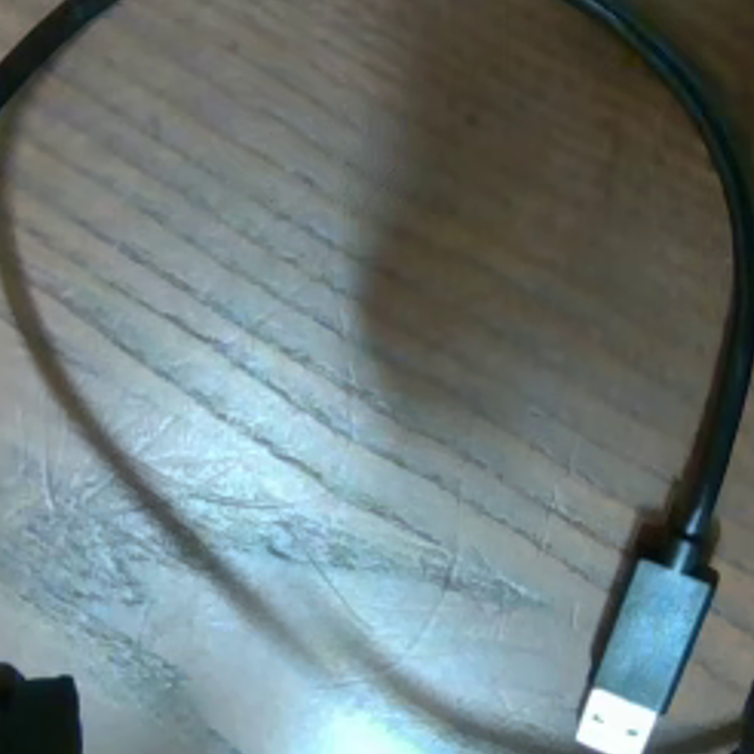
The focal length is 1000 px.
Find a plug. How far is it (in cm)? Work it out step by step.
Position in the image: (669, 593)
Endpoints: (608, 643), (683, 671)
Size in pixels = sqrt((683 - 608)^2 + (671 - 643)^2) = 80 px
Actual size ≈ 1.4 cm
Distance from the camera = focal length * actual size / size in pixels = 1000 * 1.4 / 80 = 17.5 cm
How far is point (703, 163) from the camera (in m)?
0.160
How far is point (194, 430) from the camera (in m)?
0.176
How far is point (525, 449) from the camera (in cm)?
17.3
